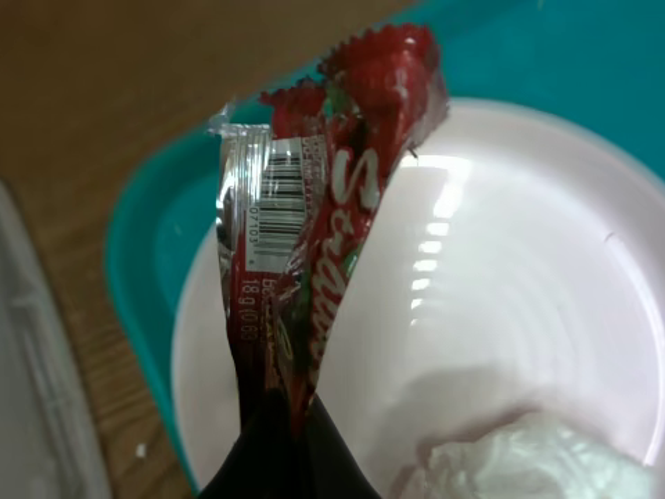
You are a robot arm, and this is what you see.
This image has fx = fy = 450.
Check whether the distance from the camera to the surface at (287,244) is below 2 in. no
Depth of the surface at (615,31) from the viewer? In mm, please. 180 mm
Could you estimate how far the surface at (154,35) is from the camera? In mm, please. 198 mm
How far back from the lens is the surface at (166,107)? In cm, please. 19.5 cm
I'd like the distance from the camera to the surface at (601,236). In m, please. 0.162 m
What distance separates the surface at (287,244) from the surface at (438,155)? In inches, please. 3.9 in
